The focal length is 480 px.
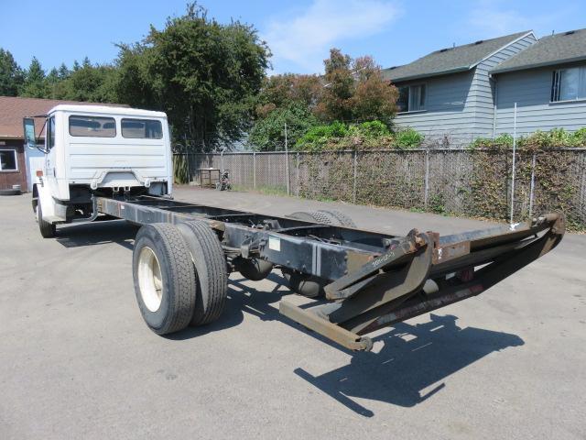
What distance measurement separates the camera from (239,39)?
27.1 m

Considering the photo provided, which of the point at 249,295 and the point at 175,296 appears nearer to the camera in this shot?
the point at 175,296

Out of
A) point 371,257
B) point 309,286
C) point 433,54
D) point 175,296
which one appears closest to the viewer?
point 371,257

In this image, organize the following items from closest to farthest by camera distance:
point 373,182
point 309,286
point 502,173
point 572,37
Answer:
point 309,286 < point 502,173 < point 373,182 < point 572,37

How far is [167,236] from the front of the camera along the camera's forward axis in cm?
448

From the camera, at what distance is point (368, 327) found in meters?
3.19

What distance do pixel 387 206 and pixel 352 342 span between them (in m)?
12.0

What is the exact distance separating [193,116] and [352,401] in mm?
26596

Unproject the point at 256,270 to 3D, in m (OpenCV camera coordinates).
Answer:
(-0.40, 0.57, 5.33)

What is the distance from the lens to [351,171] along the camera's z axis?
15.8 metres

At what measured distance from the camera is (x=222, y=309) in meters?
4.51

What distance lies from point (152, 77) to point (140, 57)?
5.43 feet

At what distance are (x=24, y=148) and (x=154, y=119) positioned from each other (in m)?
17.6

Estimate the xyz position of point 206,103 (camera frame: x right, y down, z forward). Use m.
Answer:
(-4.98, -6.72, 27.48)

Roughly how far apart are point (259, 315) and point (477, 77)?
16.7 meters

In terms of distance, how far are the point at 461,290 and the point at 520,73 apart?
1750 centimetres

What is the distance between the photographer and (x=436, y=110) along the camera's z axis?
66.2ft

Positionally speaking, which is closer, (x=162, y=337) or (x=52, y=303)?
(x=162, y=337)

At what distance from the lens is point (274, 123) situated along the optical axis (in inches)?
935

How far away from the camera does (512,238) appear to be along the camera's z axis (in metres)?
3.50

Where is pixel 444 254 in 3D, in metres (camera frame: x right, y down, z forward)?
(0.89, 0.20, 2.80)

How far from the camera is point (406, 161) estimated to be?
13984 mm

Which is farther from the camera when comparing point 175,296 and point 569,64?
point 569,64
